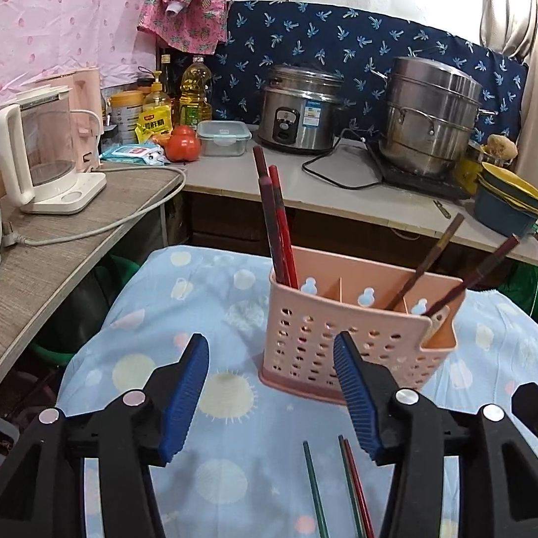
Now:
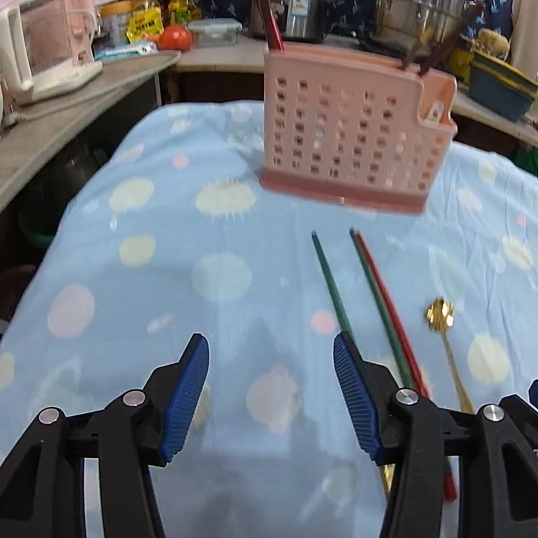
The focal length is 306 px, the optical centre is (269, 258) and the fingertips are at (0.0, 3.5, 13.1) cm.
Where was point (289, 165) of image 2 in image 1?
[288, 372]
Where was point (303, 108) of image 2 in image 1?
[306, 336]
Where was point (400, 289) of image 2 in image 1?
[376, 493]
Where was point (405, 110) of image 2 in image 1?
[408, 342]
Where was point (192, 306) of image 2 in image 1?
[194, 505]
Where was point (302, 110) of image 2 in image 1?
[305, 338]
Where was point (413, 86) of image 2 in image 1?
[420, 324]
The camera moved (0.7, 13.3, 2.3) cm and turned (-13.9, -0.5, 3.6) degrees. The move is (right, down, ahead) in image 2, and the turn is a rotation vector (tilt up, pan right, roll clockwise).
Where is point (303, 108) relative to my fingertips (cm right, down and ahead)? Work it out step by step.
Same point in image 1: (306, 336)
Lens distortion: too large to triangulate
Depth by eye ≈ 24.5 cm
Right of the camera ≈ 3.0 cm
Down from the camera ≈ -13.2 cm
From the fingertips = (right, down, depth) − fingertips = (3.0, -13.2, 24.5) − (0.0, 3.5, 13.1) = (3.0, -16.7, 11.4) cm
Between the fingers? no
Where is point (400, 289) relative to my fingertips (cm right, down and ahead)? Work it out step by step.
Same point in image 1: (376, 493)
Lens distortion: too large to triangulate
Depth by eye ≈ 24.0 cm
Right of the camera ≈ 11.0 cm
Down from the camera ≈ 2.6 cm
From the fingertips = (right, down, depth) − fingertips = (11.0, 2.6, 24.0) − (0.0, 3.5, 13.1) = (11.0, -0.9, 10.9) cm
Between the fingers? no
